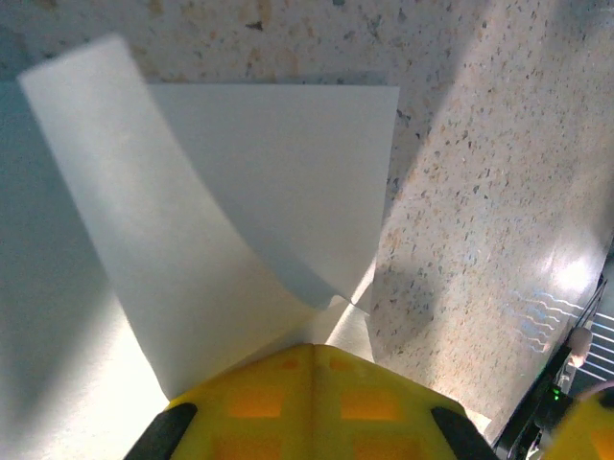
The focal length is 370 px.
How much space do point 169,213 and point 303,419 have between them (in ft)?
0.13

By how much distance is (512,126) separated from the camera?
0.478ft

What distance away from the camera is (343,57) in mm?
75

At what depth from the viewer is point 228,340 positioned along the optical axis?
2.94 inches

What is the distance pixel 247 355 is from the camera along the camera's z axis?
3.12 inches

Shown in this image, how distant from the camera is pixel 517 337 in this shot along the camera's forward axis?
257mm

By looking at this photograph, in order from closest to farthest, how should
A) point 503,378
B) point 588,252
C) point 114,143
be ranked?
point 114,143 < point 503,378 < point 588,252

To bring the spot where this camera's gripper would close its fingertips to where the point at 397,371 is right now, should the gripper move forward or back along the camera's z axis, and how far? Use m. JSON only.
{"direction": "forward", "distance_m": 0.041}

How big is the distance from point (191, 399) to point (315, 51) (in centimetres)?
6.7

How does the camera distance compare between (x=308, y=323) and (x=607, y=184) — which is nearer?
(x=308, y=323)

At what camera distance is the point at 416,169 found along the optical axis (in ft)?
0.35

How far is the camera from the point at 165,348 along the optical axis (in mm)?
65

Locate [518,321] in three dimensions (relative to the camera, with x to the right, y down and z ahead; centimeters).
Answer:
(14.0, 6.1, 24.6)

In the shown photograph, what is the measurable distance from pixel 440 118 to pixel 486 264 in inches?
3.58

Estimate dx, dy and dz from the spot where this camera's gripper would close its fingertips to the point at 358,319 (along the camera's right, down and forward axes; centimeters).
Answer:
(1.3, -0.9, 1.3)

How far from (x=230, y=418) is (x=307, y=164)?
0.05 metres

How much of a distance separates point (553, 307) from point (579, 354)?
0.20 meters

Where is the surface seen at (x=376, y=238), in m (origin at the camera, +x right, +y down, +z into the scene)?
(0.019, 0.002, 0.100)

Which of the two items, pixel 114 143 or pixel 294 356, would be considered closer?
pixel 114 143

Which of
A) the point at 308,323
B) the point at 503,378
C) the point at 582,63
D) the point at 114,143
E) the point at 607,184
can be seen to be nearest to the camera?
the point at 114,143

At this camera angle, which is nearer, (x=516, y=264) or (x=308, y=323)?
(x=308, y=323)

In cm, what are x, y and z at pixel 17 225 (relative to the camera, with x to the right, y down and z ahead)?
(-3.5, 0.0, 4.5)

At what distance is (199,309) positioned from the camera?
68 millimetres

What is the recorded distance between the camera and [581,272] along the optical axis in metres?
0.39

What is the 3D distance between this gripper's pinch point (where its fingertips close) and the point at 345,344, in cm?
1.6

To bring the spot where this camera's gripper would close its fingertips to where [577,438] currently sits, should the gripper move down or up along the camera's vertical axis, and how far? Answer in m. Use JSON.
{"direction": "down", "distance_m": 0.026}
